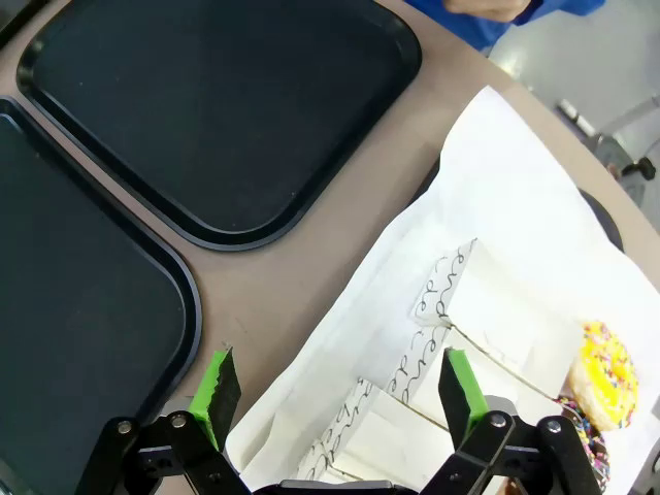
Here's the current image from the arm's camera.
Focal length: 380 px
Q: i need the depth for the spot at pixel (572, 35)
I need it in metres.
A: 1.096 m
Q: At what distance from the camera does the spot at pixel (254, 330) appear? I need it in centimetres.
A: 24.2 cm
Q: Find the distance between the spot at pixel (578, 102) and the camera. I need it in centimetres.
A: 114.9 cm
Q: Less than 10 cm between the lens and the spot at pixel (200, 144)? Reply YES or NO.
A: NO
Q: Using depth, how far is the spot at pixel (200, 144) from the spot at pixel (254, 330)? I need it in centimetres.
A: 13.4 cm
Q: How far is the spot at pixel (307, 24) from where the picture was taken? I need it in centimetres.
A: 26.5 cm
